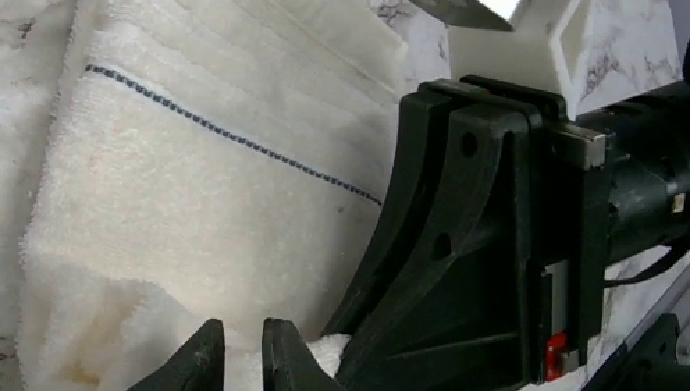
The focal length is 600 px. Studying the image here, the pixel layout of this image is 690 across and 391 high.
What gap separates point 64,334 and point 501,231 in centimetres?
13.6

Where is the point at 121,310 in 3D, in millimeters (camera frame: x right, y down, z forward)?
(-63, 32, 161)

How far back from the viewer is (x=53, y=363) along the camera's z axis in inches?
6.16

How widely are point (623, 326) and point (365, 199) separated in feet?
1.073

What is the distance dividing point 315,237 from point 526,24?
11.0cm

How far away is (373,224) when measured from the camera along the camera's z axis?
0.888ft

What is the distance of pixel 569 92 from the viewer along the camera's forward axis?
19.5 centimetres

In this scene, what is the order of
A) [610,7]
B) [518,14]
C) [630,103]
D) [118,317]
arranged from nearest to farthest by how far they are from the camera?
[118,317], [518,14], [630,103], [610,7]

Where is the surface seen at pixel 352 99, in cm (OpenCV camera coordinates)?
(0.2, -4.1, 27.2)

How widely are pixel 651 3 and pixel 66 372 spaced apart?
61.5cm

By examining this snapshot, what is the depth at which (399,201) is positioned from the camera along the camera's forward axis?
0.221m

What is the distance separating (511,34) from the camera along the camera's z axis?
19.9 cm

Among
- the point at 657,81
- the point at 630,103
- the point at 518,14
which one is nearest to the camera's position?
the point at 518,14

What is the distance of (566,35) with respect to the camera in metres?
0.192

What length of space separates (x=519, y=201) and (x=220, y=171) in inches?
4.06

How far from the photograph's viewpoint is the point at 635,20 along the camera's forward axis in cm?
57.3

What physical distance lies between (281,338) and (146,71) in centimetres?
11.8

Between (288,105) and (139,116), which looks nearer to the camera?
(139,116)

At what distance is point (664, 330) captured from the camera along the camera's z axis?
0.537 meters

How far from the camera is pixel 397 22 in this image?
330mm

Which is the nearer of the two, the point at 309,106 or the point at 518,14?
the point at 518,14

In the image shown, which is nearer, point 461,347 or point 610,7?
point 461,347

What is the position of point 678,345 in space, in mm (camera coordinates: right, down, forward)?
(294, 135, 560)
